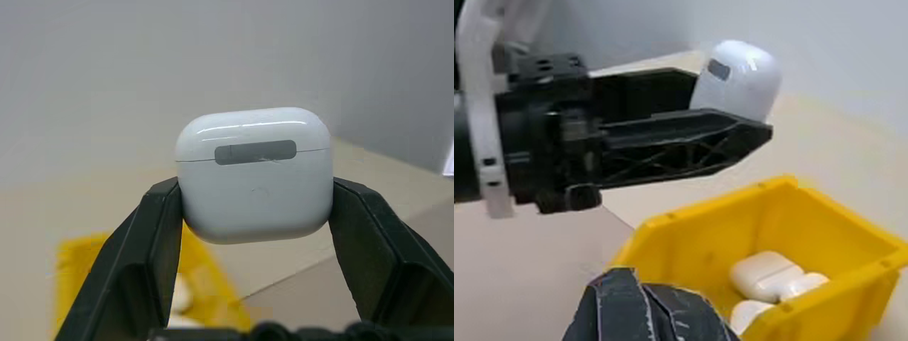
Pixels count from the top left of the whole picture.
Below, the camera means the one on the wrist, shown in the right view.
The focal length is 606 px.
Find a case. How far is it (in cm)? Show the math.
Location: (737, 78)
Opposite edges: (701, 72), (779, 87)
Size in pixels = √((779 − 701)² + (87 − 72)²) = 79 px
Actual size ≈ 3.3 cm
Depth = focal length × actual size / size in pixels = 606 × 3.3 / 79 = 25.3 cm
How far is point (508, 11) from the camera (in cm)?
22.4
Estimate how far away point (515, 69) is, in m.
0.247
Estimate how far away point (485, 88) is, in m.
0.235
